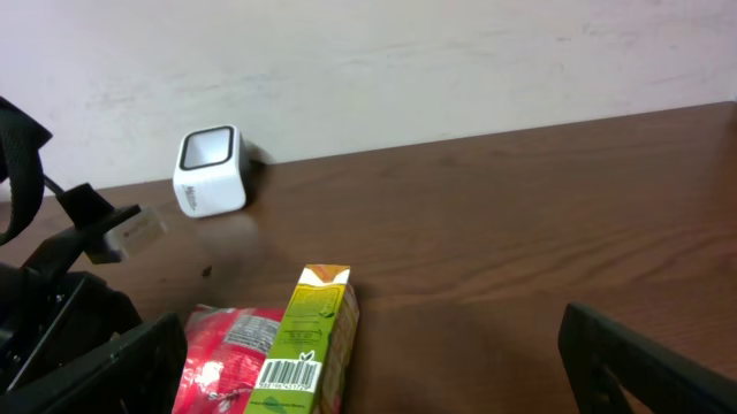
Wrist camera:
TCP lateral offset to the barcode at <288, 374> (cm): left by 4.5
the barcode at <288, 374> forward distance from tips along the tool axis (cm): 8.4
